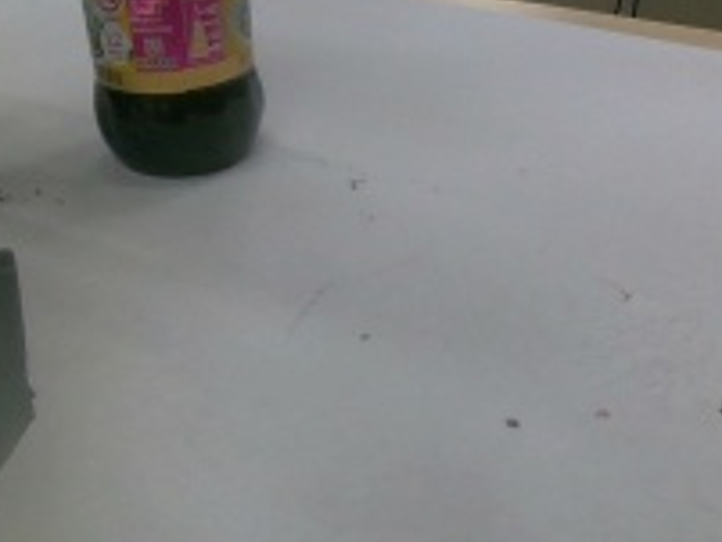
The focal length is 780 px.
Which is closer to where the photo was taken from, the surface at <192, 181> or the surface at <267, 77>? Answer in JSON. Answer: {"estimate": "surface at <192, 181>"}
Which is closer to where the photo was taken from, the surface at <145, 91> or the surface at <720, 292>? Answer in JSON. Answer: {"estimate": "surface at <720, 292>"}
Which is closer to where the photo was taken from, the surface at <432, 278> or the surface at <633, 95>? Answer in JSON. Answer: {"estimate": "surface at <432, 278>"}
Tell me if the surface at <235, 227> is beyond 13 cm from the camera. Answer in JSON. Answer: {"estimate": true}
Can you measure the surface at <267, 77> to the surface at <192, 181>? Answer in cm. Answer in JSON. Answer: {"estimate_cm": 10.7}
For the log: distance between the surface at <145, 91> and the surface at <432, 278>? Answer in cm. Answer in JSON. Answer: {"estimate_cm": 12.0}
